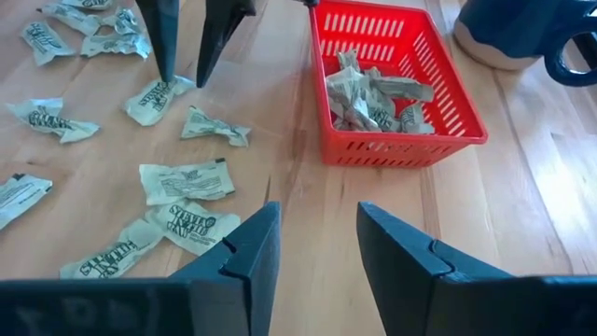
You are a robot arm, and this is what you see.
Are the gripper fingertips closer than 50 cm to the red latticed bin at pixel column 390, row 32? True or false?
True.

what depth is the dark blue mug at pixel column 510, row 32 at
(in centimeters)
30.5 cm.

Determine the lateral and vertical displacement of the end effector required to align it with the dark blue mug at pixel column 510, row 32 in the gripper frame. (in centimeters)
20.6 cm to the right, then 7.6 cm up.

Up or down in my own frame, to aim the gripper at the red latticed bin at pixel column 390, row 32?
Up.

